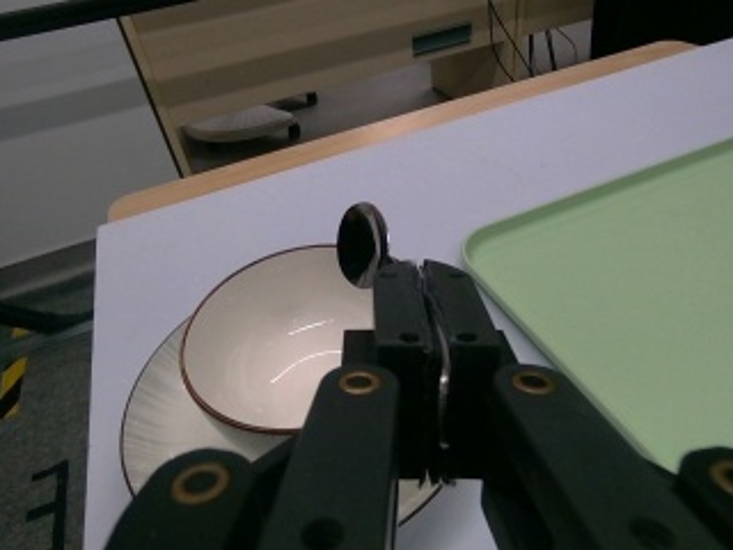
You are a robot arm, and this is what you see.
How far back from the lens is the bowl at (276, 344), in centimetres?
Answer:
26.7 centimetres
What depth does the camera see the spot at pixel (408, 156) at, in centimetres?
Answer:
48.5 centimetres
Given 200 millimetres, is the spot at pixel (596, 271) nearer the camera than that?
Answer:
no
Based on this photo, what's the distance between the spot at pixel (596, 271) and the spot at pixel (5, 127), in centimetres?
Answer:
142.3 centimetres
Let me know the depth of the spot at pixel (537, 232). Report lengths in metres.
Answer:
0.367 metres
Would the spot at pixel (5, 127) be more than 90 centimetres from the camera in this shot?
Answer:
yes
